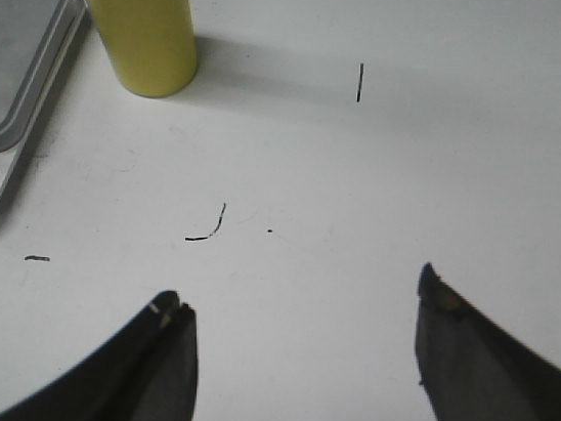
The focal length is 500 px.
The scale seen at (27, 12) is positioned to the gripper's left.
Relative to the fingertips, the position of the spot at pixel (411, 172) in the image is higher.
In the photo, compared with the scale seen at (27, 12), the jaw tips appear lower.
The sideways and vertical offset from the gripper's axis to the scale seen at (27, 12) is 19.2 centimeters left and 5.9 centimeters up.
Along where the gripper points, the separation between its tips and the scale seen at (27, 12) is 27.8 centimeters.
